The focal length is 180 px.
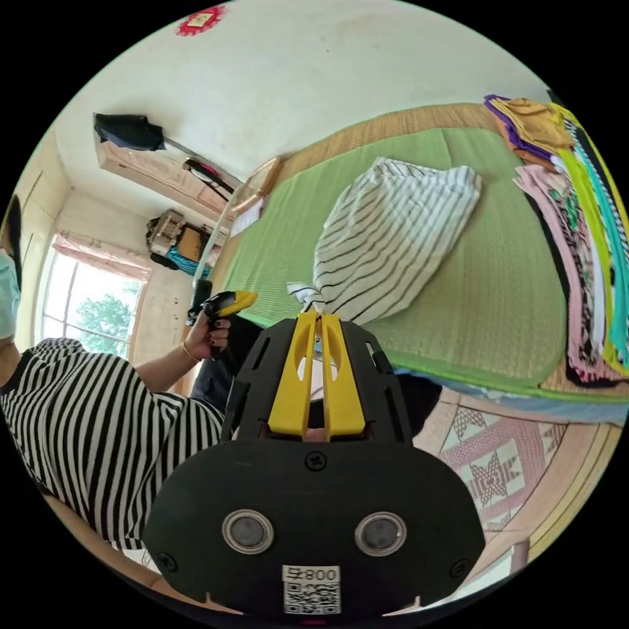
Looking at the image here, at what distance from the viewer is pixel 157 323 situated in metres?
2.703

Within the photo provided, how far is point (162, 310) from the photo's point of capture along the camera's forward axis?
9.022 ft

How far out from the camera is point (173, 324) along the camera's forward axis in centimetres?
295.8

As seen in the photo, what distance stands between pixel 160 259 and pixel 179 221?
817mm

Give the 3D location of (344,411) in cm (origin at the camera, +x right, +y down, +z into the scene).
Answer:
(1.0, 3.5, 6.5)

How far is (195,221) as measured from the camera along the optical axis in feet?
7.222

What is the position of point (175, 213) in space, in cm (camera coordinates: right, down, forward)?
(-203.3, -151.6, 188.7)

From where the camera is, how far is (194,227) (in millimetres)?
2340

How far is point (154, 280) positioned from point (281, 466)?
3937 mm

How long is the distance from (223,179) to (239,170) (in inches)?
8.17

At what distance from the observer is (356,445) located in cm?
4.9

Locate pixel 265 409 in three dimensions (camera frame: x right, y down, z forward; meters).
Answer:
(-0.020, 0.034, 0.064)

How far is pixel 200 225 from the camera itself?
2.302 m

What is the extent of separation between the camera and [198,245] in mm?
2440

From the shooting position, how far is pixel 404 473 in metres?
0.040
